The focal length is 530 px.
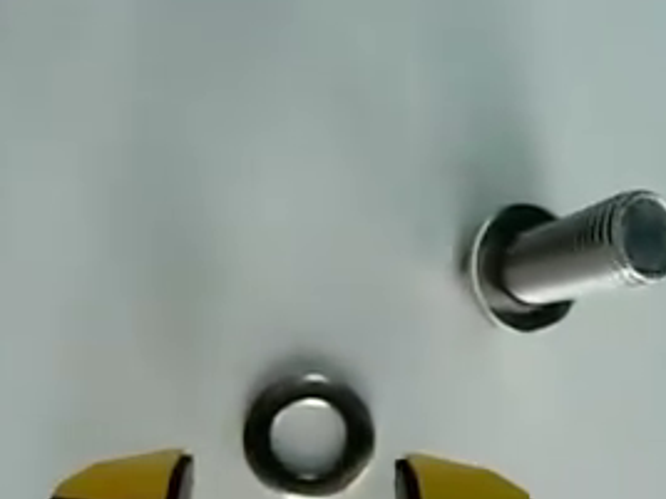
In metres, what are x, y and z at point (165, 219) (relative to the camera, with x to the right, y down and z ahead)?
(-0.047, -0.008, 0.142)

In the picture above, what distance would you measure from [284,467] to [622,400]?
0.357ft

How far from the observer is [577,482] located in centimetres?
14.3

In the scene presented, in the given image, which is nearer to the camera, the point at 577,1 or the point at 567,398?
the point at 567,398

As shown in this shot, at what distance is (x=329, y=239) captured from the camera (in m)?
0.147

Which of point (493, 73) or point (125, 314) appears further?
point (493, 73)

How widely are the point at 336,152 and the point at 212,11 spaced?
0.206 feet

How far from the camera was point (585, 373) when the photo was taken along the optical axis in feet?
0.489

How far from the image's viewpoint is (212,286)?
0.462 feet

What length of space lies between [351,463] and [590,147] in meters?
0.126

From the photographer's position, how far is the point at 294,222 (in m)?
0.146

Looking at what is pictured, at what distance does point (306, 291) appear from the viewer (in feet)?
0.471

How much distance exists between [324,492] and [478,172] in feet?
0.336

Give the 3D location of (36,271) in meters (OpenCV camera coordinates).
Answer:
(-0.085, 0.007, 0.136)

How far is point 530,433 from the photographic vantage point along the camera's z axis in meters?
0.144

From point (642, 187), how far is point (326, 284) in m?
0.117

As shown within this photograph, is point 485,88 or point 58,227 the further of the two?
point 485,88

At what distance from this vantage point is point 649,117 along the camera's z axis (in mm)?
168

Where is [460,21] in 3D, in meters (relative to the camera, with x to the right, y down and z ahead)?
(0.045, -0.077, 0.164)

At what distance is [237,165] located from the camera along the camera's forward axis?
14.7cm

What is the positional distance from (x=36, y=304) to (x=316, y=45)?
11.6cm
